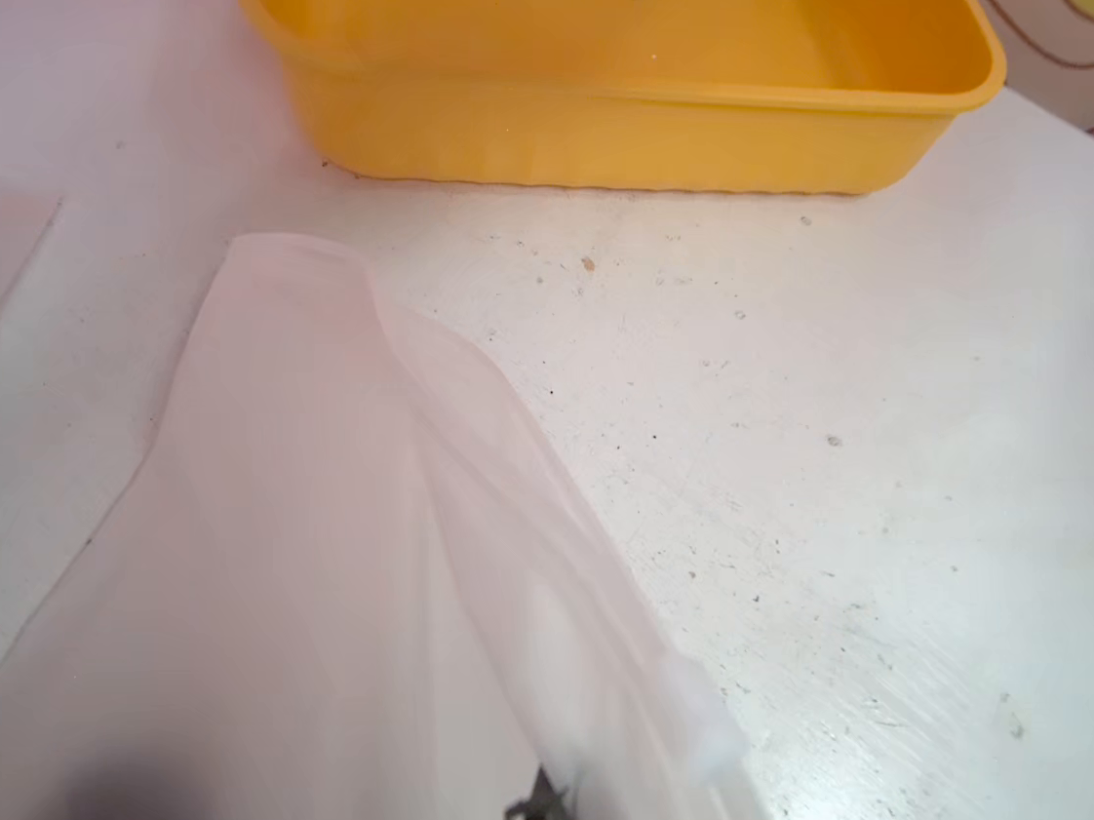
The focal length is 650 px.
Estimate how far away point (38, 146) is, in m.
0.296
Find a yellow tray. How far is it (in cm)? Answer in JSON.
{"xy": [774, 57], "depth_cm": 40.4}
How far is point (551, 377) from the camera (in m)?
0.283
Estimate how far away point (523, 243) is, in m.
0.313
